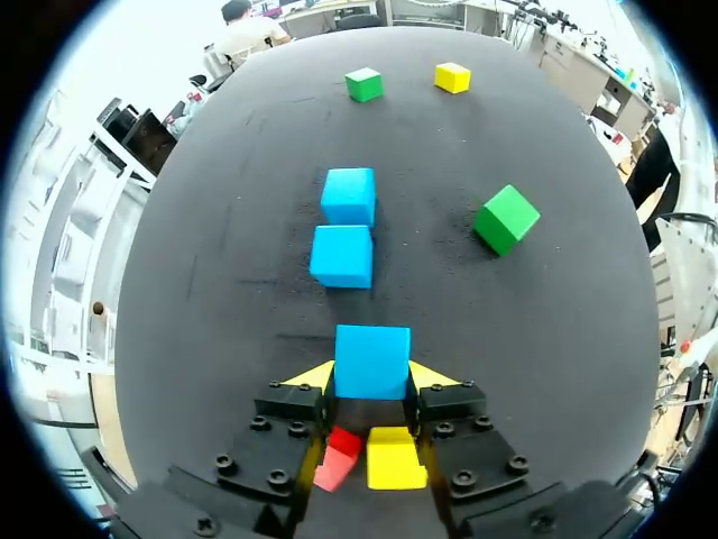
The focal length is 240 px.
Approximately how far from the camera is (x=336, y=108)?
0.706ft

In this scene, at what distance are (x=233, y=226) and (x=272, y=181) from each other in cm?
5.3

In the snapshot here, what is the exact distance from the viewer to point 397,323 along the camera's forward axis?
0.467ft

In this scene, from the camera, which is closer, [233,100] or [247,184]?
[247,184]

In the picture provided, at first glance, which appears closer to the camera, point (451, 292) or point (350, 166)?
point (451, 292)

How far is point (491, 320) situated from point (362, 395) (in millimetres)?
96

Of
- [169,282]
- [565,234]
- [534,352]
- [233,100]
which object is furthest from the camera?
[233,100]

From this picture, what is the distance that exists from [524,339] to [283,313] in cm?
16.4

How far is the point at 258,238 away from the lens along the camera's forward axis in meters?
0.173

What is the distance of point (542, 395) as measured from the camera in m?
0.114

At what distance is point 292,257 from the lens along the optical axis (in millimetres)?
164

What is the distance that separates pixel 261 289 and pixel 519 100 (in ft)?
1.217

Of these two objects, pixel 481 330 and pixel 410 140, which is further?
pixel 410 140

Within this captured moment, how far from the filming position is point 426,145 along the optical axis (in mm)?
183

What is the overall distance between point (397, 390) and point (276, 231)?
0.144 meters

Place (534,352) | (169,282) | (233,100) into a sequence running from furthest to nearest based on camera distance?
(233,100) → (169,282) → (534,352)

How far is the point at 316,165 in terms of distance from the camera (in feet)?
0.618

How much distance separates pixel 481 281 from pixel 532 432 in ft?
0.387

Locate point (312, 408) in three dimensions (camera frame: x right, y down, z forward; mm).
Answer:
(-19, 43, 67)

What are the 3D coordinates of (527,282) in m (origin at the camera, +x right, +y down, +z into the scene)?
(0.111, 0.005, 0.139)

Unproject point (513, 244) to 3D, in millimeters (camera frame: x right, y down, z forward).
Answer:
(88, -19, 125)

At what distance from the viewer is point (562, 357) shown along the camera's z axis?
119 millimetres

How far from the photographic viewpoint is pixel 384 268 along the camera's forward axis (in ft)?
0.504
